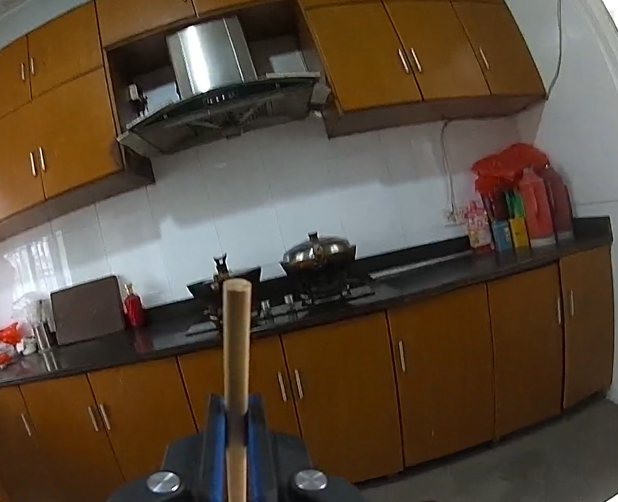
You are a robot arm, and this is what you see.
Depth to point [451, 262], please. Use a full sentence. Relative to the camera, point [451, 262] sits at a depth of 1.73 m.
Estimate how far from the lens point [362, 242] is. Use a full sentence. From the lens, point [362, 242] is about 1.87 m away.
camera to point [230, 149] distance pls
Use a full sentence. Looking through the camera, point [230, 149] is about 1.84 m away.
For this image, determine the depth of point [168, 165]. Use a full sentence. The distance between the lens and point [168, 165] is 1.82 m.
